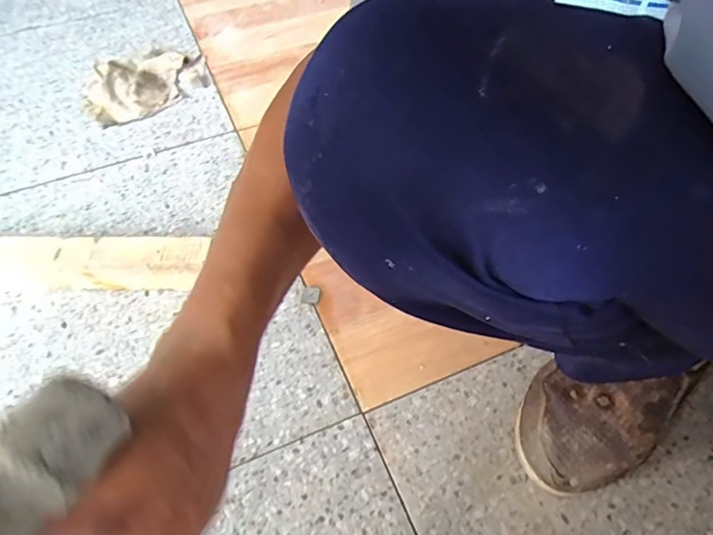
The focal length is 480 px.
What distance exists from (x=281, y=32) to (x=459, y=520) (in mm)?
895

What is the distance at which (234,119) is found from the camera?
0.78 meters

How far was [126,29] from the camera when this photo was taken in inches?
37.36

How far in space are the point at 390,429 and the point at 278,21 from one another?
858mm

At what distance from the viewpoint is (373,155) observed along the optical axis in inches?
6.98

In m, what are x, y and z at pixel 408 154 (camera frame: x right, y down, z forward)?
(0.019, -0.041, 0.174)

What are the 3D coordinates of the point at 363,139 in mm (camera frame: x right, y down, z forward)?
(3, -47, 177)

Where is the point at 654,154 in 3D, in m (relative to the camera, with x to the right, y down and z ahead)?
(0.120, -0.046, 0.194)

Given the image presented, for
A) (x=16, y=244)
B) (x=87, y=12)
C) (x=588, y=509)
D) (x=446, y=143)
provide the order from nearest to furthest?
(x=446, y=143) → (x=588, y=509) → (x=16, y=244) → (x=87, y=12)

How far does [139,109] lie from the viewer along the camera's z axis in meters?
0.79

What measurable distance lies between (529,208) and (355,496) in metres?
0.36

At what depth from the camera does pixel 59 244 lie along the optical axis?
55.2 centimetres

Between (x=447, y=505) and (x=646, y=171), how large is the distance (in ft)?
1.17

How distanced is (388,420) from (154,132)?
57.8 cm

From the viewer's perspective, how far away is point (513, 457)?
460 mm

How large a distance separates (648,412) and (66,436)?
44.8 centimetres

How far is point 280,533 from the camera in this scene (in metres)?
0.43

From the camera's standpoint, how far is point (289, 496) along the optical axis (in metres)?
0.44

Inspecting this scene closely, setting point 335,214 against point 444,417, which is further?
point 444,417

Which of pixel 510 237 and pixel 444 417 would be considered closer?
pixel 510 237

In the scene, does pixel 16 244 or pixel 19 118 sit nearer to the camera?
pixel 16 244

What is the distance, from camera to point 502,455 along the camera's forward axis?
462mm

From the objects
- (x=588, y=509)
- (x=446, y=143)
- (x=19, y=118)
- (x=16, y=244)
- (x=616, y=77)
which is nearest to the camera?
(x=446, y=143)
